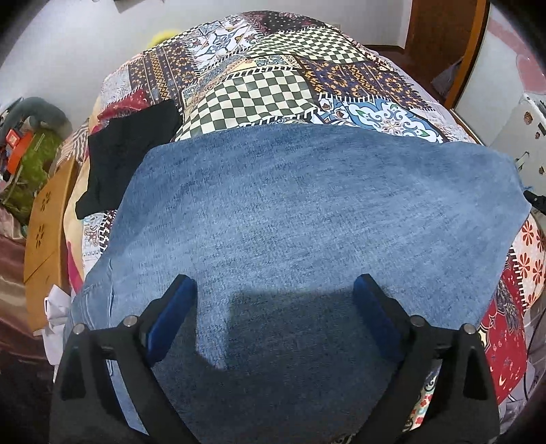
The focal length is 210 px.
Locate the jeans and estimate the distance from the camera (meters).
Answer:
(307, 211), 0.126 meters

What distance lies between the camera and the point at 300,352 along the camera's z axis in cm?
8.6

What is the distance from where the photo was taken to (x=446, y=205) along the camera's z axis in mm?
129

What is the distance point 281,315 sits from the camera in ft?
0.32

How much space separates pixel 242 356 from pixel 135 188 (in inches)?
6.38

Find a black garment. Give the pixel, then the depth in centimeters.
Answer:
[126, 150], 34.2 centimeters

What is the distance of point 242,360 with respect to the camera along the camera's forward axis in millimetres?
85

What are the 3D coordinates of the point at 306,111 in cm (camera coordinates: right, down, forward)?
(4.3, -14.2, 24.5)

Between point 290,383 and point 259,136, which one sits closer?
point 290,383

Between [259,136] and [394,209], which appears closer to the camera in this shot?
[394,209]

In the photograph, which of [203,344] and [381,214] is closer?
[203,344]

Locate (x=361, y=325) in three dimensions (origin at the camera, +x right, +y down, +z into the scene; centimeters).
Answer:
(4.5, 5.4, 9.1)

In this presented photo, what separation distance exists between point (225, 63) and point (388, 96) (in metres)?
0.31

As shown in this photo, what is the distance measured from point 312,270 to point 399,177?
10.7 cm

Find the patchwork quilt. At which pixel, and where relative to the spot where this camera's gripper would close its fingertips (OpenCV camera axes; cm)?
(259,85), offset (-1.9, -22.4, 11.9)

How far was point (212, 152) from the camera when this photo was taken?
0.15 metres

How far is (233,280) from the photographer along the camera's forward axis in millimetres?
108

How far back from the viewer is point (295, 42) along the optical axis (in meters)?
0.35

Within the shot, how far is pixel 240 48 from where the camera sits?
38.9 centimetres

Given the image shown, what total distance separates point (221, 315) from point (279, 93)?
0.28 metres
